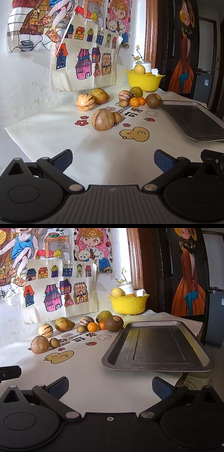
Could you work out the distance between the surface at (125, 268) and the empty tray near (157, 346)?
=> 23.8 inches
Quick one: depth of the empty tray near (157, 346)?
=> 11.0 inches
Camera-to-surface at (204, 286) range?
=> 39.5 inches
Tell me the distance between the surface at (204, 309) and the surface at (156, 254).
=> 33.3 inches
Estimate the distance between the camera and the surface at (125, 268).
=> 27.1 inches
